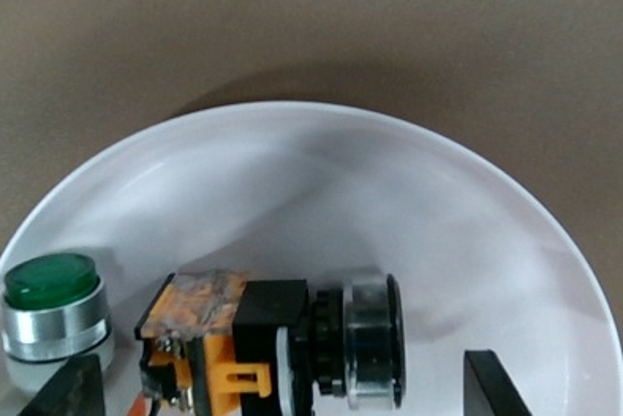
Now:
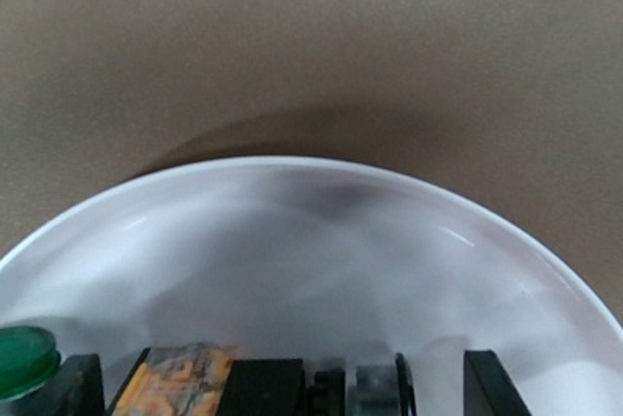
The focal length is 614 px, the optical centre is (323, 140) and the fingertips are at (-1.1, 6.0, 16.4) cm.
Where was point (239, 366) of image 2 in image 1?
[252, 285]
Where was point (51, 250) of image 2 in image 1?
[89, 187]
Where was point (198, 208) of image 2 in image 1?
[216, 149]
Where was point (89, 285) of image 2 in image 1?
[122, 218]
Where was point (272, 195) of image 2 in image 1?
[282, 138]
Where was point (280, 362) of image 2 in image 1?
[287, 282]
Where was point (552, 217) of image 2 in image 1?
[524, 158]
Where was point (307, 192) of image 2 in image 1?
[312, 135]
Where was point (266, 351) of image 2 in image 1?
[275, 276]
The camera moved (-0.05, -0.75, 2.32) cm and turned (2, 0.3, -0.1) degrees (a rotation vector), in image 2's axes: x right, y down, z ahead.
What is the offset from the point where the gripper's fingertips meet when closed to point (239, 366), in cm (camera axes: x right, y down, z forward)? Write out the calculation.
Match in image 1: (252, 285)
Lens distortion: small
With the camera's turn undone = (252, 285) rotated by (-2, -0.3, 0.1) degrees = (248, 308)
Parallax in y = 308 − 366 = -58 px
Pixels from centre = 308 − 140 = 168 px
Depth = (focal length × move down − pixels from centre × move ahead) / parallax = (614 × (-0.75) − 168 × 2.32) / (-58) = (-460.5 − 389.76) / (-58) = -850.26 / (-58) = 14.7 cm
Right of the camera = (x − centre x) × depth / focal length = (239 − 323) × 14.7 / 614 = -2.0 cm
Down from the camera = (y − centre y) × depth / focal length = (366 − 140) × 14.7 / 614 = 5.4 cm
From the fingertips = (right, down, depth) − fingertips = (-2.0, 5.4, 14.7) − (-1.1, 6.0, 16.4) = (-0.9, -0.6, -1.7) cm
Would the fingertips close on that exact spot? yes
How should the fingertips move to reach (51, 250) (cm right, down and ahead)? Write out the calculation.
Match in image 1: (89, 187)
Lens distortion: small
With the camera's turn undone = (89, 187) rotated by (-2, -0.3, 0.1) degrees = (84, 208)
Parallax in y = 208 − 250 = -42 px
Pixels from centre = 208 − 140 = 68 px
Depth = (focal length × move down − pixels from centre × move ahead) / parallax = (614 × (-0.75) − 68 × 2.32) / (-42) = (-460.5 − 157.76) / (-42) = -618.26 / (-42) = 14.7 cm
Right of the camera = (x − centre x) × depth / focal length = (51 − 323) × 14.7 / 614 = -6.5 cm
Down from the camera = (y − centre y) × depth / focal length = (250 − 140) × 14.7 / 614 = 2.6 cm
From the fingertips = (right, down, depth) − fingertips = (-6.5, 2.6, 14.7) − (-1.1, 6.0, 16.4) = (-5.4, -3.4, -1.7) cm
Would the fingertips close on that exact spot? no
